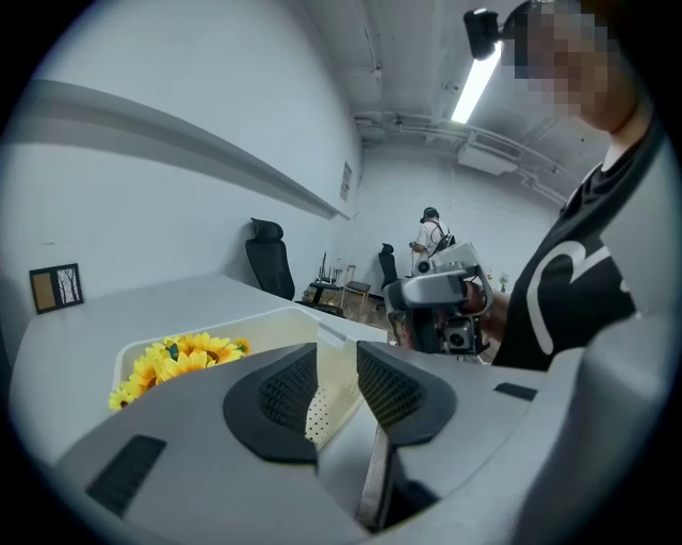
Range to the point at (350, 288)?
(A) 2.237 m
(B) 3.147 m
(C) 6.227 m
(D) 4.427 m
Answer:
A
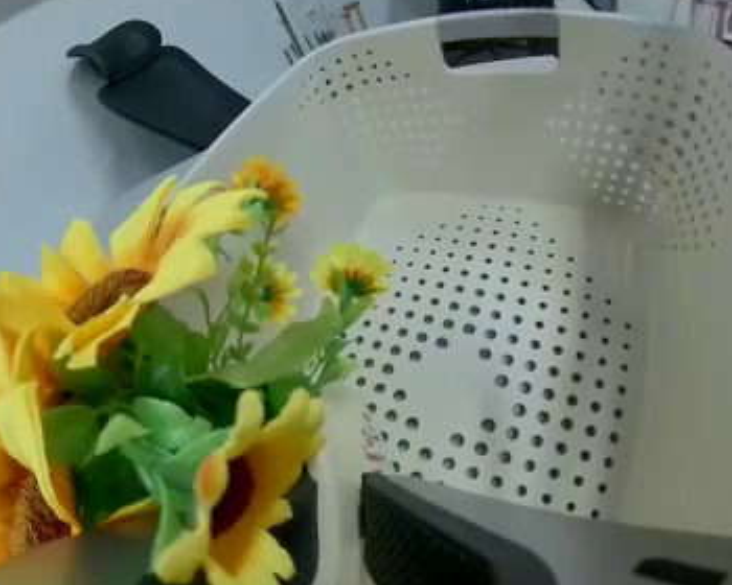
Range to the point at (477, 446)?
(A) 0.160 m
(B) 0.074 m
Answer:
A
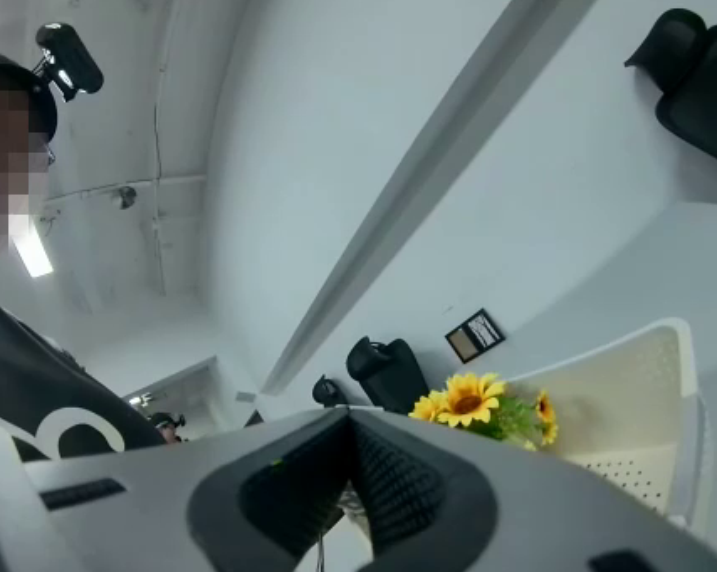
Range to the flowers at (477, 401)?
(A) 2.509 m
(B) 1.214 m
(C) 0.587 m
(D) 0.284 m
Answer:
D
